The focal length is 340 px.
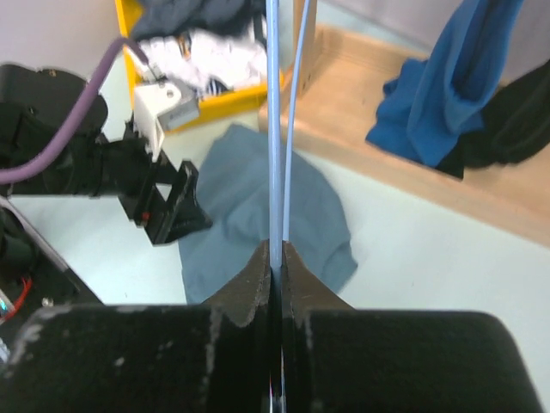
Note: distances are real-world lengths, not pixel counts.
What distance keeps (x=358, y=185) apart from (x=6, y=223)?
1.762 ft

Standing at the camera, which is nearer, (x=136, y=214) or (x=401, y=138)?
(x=136, y=214)

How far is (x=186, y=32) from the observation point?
0.585 m

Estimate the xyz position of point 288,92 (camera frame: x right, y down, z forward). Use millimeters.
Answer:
(16, -196, 567)

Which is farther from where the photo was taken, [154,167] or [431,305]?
[431,305]

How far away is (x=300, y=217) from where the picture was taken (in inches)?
17.98

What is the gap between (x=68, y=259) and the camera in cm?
49.3

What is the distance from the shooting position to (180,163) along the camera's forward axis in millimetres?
556

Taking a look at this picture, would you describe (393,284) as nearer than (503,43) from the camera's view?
No

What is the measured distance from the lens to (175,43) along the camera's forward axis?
59.1 centimetres

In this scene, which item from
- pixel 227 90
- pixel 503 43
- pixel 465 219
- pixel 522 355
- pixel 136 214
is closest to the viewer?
pixel 503 43

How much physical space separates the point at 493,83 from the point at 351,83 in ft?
1.075

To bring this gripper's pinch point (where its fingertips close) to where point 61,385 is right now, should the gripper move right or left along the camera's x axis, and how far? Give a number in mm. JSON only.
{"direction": "left", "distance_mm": 18}

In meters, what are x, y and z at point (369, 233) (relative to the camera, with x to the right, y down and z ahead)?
(0.133, 0.036, 0.490)

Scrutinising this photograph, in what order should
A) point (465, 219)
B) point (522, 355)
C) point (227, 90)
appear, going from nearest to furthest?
point (522, 355) → point (465, 219) → point (227, 90)

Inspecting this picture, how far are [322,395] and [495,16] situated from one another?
35.2 centimetres

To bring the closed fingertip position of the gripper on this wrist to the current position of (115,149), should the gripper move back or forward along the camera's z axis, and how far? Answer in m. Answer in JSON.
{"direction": "forward", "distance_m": 0.168}

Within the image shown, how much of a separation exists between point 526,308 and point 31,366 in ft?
1.793

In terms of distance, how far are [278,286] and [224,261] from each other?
13.56 inches

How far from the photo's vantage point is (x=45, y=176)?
276mm

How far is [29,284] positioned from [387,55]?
0.670 metres

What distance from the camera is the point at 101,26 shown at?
2.246 feet

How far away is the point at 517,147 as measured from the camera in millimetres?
383

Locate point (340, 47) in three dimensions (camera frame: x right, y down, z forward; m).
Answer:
(0.115, -0.297, 0.618)

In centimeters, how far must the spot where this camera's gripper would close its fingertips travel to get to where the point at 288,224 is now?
29.6

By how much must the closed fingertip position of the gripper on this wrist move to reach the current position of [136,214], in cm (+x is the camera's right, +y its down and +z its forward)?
(-14.9, -1.0, 20.3)

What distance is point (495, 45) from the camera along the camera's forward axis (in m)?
0.288
